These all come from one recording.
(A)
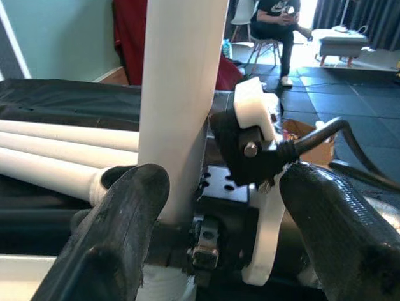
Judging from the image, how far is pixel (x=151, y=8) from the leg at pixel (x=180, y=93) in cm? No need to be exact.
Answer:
About 4 cm.
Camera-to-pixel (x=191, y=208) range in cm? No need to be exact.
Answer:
About 15 cm.
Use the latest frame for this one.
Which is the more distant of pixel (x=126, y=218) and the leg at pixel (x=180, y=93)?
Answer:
The leg at pixel (x=180, y=93).
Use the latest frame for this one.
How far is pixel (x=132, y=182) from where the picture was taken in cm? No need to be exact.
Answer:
About 8 cm.
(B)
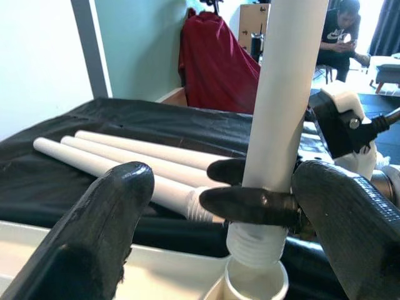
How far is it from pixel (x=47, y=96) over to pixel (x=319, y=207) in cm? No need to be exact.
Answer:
About 78 cm.
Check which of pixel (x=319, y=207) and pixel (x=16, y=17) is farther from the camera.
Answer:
Pixel (x=16, y=17).
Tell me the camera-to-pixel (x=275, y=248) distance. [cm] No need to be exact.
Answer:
About 20 cm.
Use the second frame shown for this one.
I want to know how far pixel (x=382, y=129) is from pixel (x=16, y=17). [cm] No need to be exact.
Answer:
About 75 cm.
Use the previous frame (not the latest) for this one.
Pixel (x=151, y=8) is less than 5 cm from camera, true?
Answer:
No.
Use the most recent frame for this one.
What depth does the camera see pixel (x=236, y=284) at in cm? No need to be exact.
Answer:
About 22 cm.
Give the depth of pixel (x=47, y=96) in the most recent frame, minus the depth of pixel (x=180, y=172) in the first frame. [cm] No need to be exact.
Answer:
55 cm.
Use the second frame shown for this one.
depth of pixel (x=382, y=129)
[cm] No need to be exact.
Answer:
About 15 cm.
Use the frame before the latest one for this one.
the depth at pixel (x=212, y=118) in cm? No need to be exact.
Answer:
About 12 cm.
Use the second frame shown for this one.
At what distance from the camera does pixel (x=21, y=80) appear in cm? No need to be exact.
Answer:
About 61 cm.
